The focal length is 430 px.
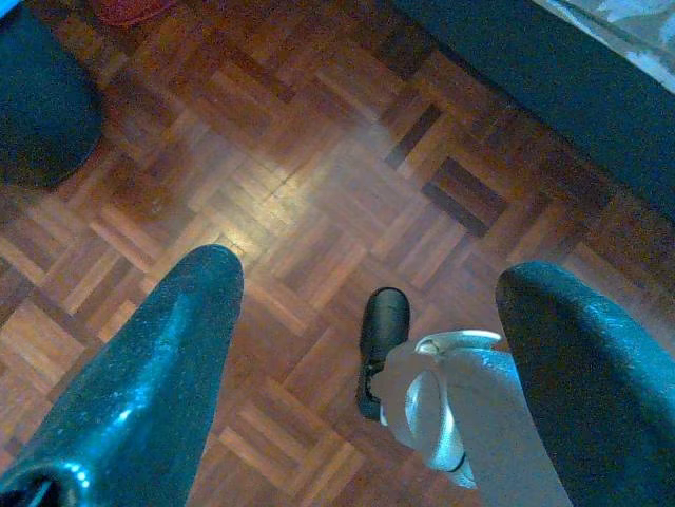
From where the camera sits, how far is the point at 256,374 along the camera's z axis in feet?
2.164

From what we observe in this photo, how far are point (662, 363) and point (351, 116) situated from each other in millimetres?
665

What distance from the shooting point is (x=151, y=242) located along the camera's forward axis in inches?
26.38

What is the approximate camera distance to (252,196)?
2.215ft

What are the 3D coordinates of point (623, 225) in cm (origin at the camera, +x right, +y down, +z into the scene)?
(46.6, -4.4, 67.7)

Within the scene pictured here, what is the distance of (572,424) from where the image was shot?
7.2 cm

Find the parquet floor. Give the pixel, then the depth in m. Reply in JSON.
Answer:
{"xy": [317, 180], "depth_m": 0.677}

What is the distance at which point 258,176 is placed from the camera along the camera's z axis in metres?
0.677

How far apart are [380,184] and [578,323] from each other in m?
0.619

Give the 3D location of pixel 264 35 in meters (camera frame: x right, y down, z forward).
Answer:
(-0.117, -0.355, 0.691)

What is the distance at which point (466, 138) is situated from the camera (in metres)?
0.683

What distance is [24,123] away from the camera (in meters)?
0.520

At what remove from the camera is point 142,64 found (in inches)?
27.10

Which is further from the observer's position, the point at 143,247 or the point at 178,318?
the point at 143,247

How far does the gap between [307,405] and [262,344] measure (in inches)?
4.60

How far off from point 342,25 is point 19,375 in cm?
75.4
